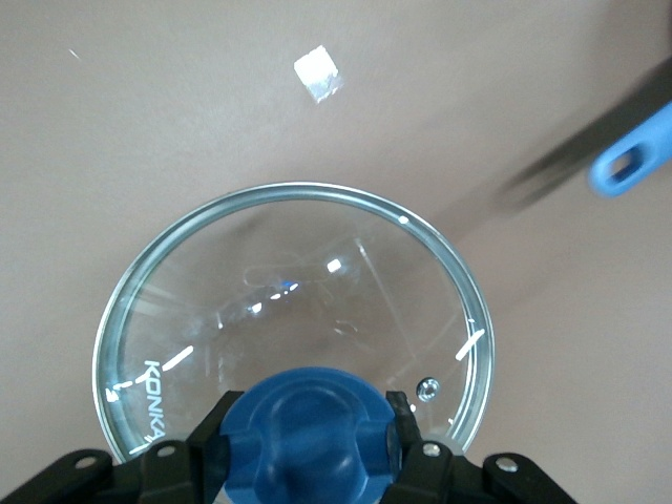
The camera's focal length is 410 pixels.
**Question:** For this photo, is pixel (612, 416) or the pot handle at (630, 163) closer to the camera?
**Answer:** pot handle at (630, 163)

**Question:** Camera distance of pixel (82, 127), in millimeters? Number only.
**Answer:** 270

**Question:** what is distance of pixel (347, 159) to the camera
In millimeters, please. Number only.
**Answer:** 306

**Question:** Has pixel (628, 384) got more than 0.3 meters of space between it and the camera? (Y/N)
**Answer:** Y

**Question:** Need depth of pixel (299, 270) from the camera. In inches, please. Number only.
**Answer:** 11.1

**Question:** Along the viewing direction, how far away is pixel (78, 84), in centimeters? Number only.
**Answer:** 26.5

